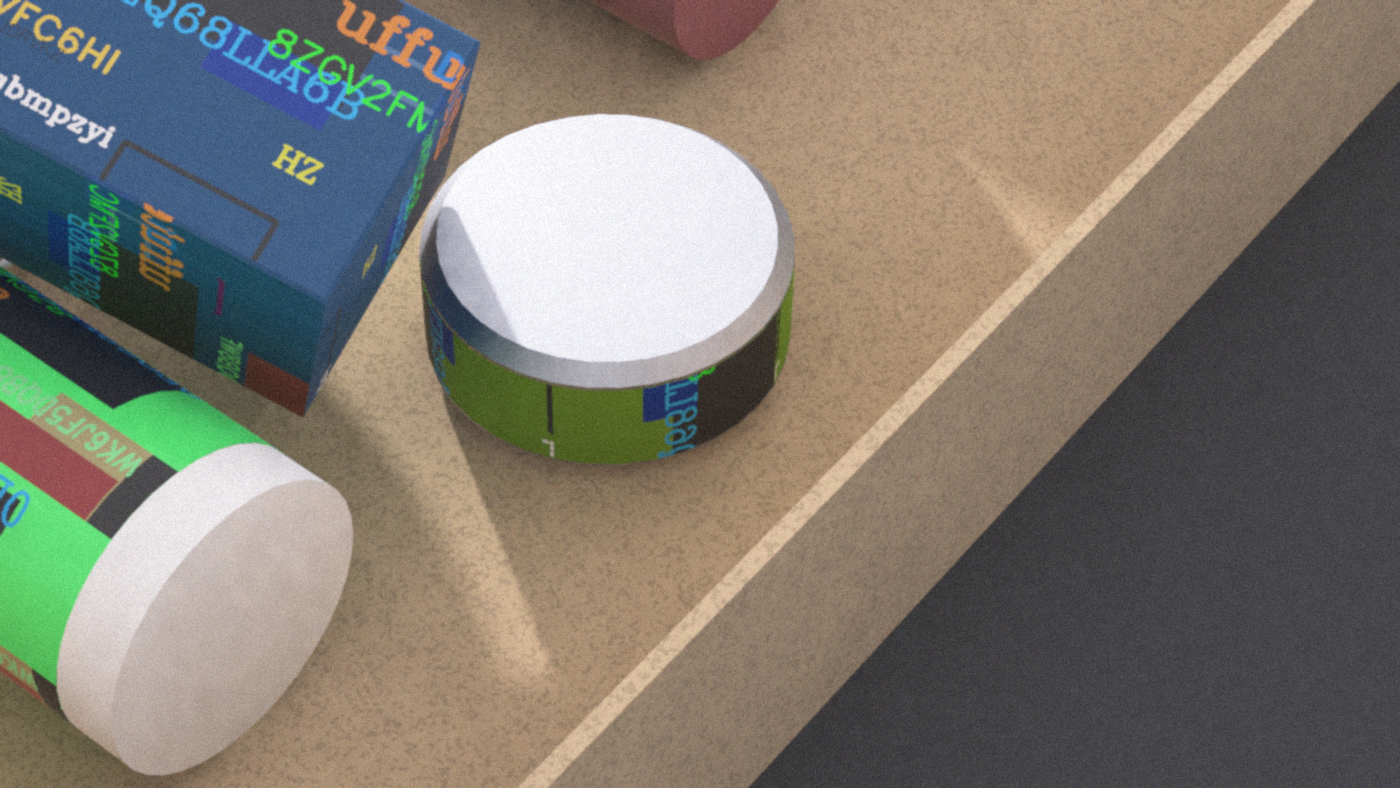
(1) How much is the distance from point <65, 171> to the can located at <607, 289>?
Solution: around 128 millimeters
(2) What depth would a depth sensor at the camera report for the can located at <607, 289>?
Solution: around 650 millimeters
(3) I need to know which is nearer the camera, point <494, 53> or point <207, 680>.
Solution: point <207, 680>
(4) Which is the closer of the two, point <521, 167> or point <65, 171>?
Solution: point <65, 171>
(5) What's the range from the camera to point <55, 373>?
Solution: around 588 millimeters
